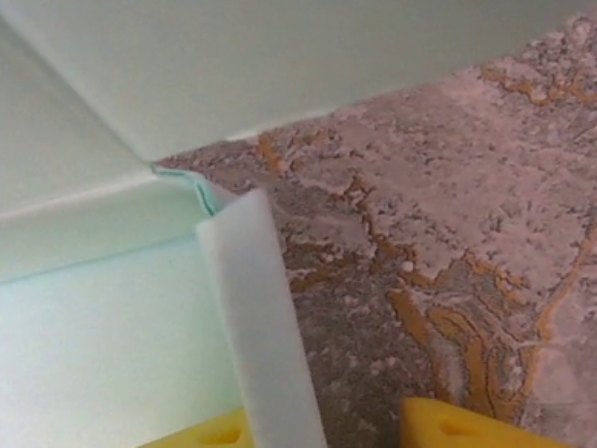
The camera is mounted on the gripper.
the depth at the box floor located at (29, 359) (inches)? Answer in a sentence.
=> Seen from the camera, the box floor located at (29, 359) lies at a depth of 4.0 inches.
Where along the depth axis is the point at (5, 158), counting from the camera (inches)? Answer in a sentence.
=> The z-distance from the camera to the point at (5, 158) is 3.9 inches.
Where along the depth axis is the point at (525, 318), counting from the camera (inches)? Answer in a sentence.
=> The point at (525, 318) has a depth from the camera of 3.8 inches.
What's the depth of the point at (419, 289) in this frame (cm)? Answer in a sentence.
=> The distance from the camera to the point at (419, 289) is 9.7 centimeters.
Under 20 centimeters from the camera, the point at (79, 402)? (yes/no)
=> yes
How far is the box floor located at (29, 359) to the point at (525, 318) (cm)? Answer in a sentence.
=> The direct distance between the box floor located at (29, 359) and the point at (525, 318) works out to 8.1 centimeters.
